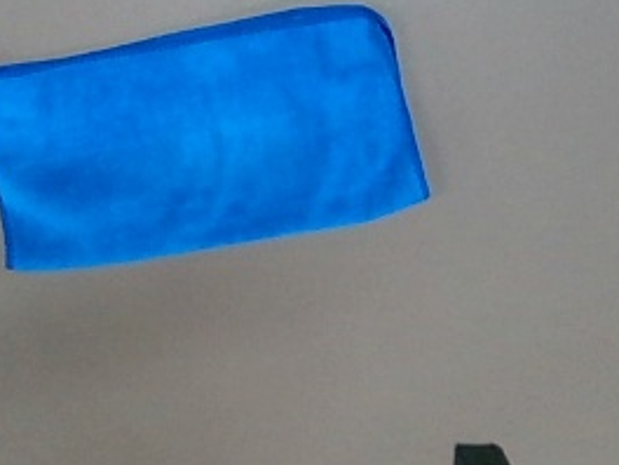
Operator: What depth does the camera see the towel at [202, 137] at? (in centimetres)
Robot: 62.2 cm
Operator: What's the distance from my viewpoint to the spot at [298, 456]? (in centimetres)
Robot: 68.3 cm
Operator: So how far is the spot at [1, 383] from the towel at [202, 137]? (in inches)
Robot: 9.2 in
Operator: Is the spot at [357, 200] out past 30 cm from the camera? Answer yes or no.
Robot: yes
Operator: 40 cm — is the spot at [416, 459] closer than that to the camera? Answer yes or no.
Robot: no
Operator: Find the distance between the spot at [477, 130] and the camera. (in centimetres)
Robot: 63.3 cm
